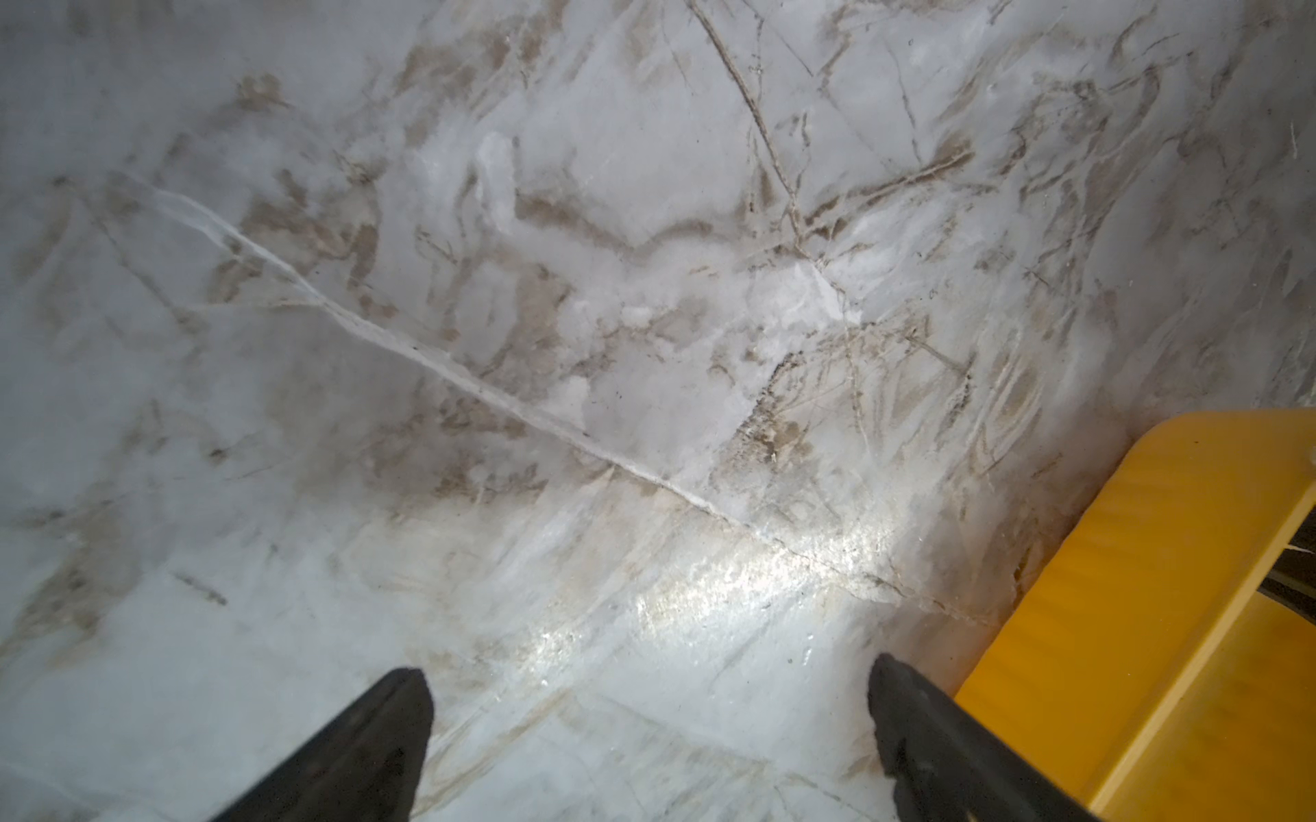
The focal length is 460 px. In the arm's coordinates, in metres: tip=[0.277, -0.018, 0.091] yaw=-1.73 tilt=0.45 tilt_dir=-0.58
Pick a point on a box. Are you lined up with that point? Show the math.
Box: at (1153, 604)
Spot straight below the gripper: (609, 559)
Gap right in the image ≈ 0.193 m
Gap up in the image ≈ -0.015 m
Image right, in the arm's axes = (cos(yaw), sin(yaw)) = (cos(-1.73), sin(-1.73)) = (-0.159, -0.987)
Image up, in the arm's axes = (-sin(yaw), cos(yaw)) = (0.987, -0.159)
Move = gap right · image right + gap up · image up = 0.193 · (-0.159, -0.987) + (-0.015) · (0.987, -0.159) = (-0.045, -0.188) m
Target = tip + move = (0.277, -0.018) + (-0.045, -0.188) = (0.232, -0.206) m
Length of the move = √((-0.045)² + (-0.188)²) = 0.193 m
Lined up (within 0.02 m)? 0.193 ≥ 0.02, so no
